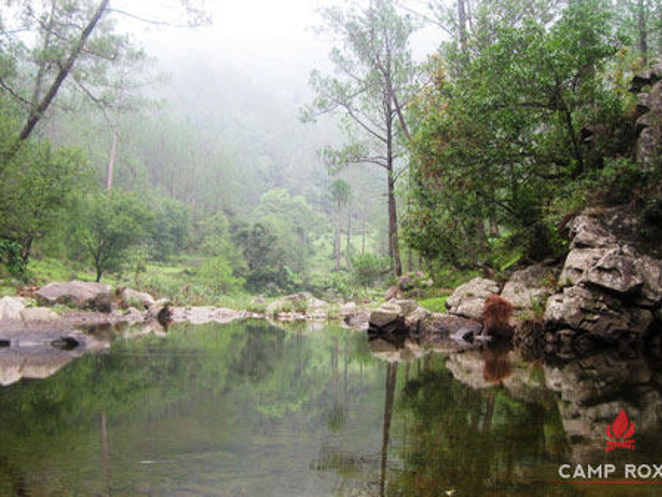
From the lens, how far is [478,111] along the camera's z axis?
14.1 m

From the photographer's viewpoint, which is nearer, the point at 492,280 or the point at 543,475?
the point at 543,475

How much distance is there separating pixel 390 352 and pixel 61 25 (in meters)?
15.9

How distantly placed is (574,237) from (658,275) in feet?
6.10

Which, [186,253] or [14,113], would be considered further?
[186,253]

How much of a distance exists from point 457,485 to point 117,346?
8.65 meters

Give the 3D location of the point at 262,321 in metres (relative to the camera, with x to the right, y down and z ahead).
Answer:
(-2.84, 3.00, 20.82)

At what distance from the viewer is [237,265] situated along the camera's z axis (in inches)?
1592

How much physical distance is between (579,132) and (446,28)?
375 inches

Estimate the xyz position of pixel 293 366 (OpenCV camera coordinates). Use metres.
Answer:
(-0.64, 1.96, 8.50)

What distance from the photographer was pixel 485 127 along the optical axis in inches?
562

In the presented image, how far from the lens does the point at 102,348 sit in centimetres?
977

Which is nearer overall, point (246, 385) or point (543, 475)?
point (543, 475)

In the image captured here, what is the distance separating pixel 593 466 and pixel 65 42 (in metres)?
19.5

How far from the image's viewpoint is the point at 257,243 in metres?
43.4

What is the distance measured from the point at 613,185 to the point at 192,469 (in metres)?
12.4

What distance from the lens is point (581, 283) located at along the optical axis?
11.9 m

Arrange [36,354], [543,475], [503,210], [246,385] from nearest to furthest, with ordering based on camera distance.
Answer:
[543,475], [246,385], [36,354], [503,210]

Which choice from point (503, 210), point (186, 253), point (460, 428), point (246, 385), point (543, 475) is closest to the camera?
point (543, 475)

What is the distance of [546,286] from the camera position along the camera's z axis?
13914mm

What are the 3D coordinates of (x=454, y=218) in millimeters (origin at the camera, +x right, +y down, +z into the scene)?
(3831, -947, 16447)

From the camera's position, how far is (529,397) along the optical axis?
19.7 feet

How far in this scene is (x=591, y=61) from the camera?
13003 millimetres
